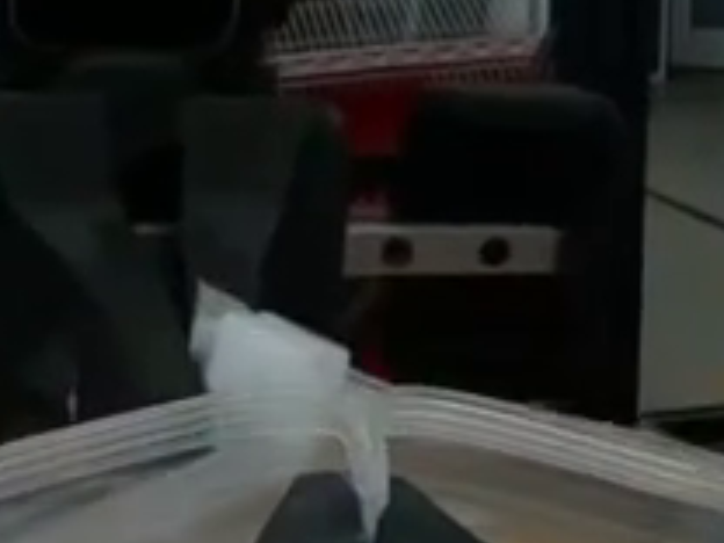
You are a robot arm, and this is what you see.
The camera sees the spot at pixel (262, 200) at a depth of 180 mm.
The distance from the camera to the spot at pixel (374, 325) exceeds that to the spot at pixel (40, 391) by 61 mm.
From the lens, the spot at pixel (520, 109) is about 220 mm away.
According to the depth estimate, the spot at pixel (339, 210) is 196 mm from the camera.
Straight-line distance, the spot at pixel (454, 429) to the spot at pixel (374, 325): 107 mm.
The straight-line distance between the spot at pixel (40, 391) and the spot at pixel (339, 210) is 60 mm.
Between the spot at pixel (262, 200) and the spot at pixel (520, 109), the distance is 63 mm.
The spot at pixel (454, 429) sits 125 mm from the camera.
